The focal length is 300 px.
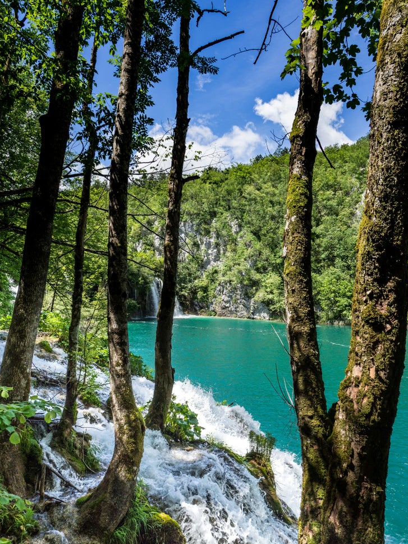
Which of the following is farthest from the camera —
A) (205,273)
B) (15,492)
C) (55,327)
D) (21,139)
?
(205,273)

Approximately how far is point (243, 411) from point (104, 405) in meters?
4.29

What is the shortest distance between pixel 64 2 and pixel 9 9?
0.71 metres

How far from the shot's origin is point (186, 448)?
5600mm

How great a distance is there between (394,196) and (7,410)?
2274 millimetres

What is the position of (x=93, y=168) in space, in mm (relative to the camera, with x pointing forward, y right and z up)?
(4981, -1824, 1710)

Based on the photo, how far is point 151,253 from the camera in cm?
1077

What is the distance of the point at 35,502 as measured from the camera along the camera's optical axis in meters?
3.31

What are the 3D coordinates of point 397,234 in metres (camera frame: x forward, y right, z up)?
(1.48, 0.96, 0.18)

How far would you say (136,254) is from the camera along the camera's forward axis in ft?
34.6

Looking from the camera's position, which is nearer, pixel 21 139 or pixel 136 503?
pixel 136 503

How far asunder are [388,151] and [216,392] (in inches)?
462

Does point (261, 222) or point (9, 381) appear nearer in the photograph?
point (9, 381)

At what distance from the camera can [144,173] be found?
5.12m

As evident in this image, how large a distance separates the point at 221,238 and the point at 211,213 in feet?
22.1

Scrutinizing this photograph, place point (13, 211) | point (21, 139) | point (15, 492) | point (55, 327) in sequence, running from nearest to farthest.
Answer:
point (15, 492), point (13, 211), point (21, 139), point (55, 327)

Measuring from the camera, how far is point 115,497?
313cm

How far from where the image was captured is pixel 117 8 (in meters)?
4.95

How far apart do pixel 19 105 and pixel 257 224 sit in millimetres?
55469

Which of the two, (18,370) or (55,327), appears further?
(55,327)

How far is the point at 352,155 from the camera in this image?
74103 millimetres

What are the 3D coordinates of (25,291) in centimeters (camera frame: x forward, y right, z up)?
(337, -198, -22)

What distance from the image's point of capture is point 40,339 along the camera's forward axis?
987 centimetres
